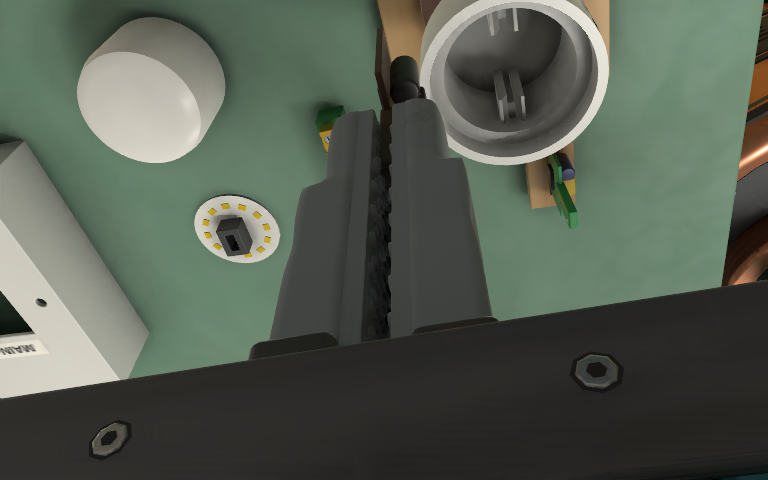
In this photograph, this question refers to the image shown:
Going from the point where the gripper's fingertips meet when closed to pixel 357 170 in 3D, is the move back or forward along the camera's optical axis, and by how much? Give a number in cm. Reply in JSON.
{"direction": "back", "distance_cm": 2.6}

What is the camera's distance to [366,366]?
0.217ft

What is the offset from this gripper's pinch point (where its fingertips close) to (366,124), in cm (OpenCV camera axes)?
(-0.6, -0.2, -1.2)

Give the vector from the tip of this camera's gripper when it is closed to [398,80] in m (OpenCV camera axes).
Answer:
(0.002, -0.016, 0.003)

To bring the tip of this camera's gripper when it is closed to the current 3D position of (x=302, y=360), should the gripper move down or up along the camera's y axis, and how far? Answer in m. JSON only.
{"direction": "down", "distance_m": 0.037}

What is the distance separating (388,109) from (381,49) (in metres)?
0.017

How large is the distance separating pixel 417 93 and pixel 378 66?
12 mm

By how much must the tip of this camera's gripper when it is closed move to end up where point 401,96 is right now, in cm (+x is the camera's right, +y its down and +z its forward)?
(0.2, -1.2, 0.5)

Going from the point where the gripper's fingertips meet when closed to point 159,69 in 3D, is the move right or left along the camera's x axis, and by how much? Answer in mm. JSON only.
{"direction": "left", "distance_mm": 99}

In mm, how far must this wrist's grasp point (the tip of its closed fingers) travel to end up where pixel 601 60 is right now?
86

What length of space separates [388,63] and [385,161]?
1.78 inches

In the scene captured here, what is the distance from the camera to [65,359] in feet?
1.299

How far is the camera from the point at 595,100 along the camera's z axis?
20.4 cm

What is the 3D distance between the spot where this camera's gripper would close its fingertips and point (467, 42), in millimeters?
103

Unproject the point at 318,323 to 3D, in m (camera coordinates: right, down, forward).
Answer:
(-0.010, 0.012, 0.091)

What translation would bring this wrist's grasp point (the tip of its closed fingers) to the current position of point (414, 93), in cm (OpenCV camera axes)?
(0.6, -1.3, 0.4)

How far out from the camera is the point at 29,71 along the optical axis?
325 mm

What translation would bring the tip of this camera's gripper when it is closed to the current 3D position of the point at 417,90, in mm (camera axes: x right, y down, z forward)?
(6, -13, 4)

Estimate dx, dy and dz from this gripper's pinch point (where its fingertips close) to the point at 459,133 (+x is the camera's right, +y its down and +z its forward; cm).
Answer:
(2.5, -1.4, 7.2)

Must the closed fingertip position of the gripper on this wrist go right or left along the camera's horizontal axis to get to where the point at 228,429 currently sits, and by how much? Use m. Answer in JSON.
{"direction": "left", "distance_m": 0.018}
